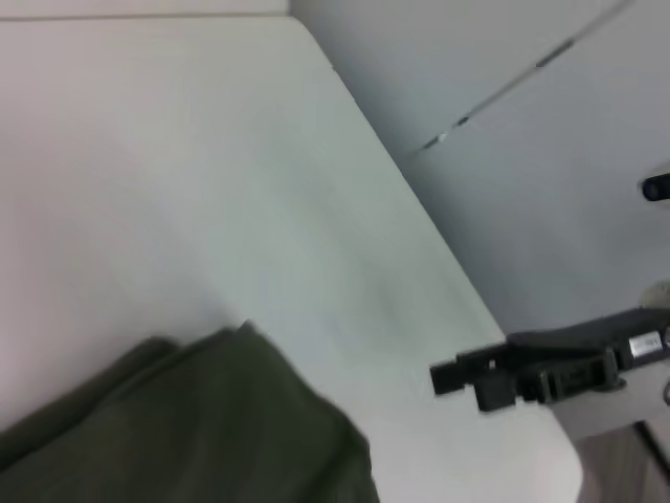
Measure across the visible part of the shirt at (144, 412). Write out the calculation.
Physical size ~ 17.5 cm
Endpoints: (32, 412), (342, 412)
Apparent size = 342 - 32 = 310 px
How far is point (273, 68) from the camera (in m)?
0.609
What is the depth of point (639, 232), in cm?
61.8
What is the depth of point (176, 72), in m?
0.508
